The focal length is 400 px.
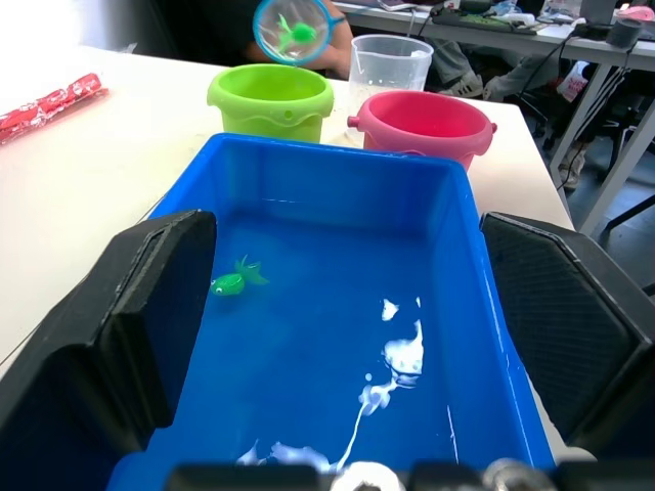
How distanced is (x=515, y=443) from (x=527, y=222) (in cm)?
10.2

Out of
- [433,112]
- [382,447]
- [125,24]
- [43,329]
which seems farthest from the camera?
[125,24]

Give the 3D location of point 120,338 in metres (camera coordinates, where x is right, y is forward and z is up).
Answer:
(-0.030, 0.057, -0.013)

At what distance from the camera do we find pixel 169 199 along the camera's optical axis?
0.767ft

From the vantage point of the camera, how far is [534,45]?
1007 millimetres

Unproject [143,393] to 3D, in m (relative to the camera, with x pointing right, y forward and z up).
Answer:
(-0.029, 0.063, -0.023)

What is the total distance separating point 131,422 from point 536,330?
0.238 feet

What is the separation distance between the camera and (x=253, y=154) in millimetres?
306

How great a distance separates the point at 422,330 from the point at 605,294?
0.655ft

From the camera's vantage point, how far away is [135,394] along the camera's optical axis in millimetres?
62

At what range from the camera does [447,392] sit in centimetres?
21.8

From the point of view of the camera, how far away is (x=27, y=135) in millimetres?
460

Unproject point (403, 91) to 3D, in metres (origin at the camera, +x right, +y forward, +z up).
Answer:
(0.073, 0.392, 0.151)

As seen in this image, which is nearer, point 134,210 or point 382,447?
point 382,447

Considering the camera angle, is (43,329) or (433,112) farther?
(433,112)

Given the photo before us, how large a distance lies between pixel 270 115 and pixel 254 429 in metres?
0.237

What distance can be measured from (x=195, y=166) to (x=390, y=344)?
0.560ft

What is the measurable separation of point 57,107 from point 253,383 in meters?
0.473

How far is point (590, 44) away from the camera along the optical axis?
3.219 feet

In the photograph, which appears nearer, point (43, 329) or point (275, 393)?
point (43, 329)

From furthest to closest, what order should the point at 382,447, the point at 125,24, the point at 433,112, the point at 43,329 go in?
the point at 125,24 > the point at 433,112 > the point at 382,447 > the point at 43,329

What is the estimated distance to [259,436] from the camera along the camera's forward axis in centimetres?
20.0

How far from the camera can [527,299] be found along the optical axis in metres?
0.078
